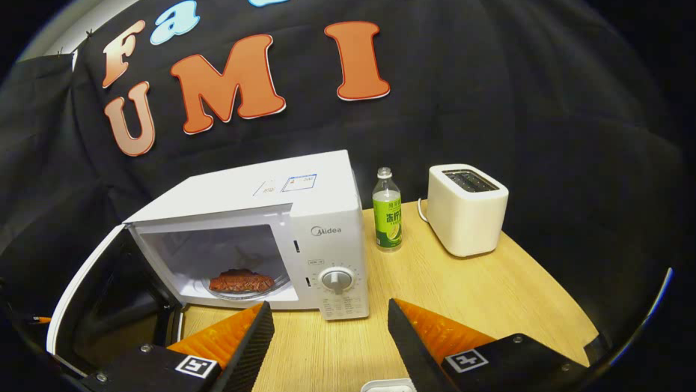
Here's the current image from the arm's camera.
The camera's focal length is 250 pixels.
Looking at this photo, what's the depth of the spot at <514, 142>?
about 68.8cm

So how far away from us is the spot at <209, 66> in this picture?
about 52.1cm

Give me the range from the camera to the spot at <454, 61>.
about 58.3cm

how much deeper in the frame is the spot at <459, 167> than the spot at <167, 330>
about 27.4cm

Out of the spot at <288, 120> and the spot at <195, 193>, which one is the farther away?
the spot at <288, 120>

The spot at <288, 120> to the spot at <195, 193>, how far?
about 37.7cm

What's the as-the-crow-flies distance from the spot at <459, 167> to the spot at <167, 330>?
about 75.3cm

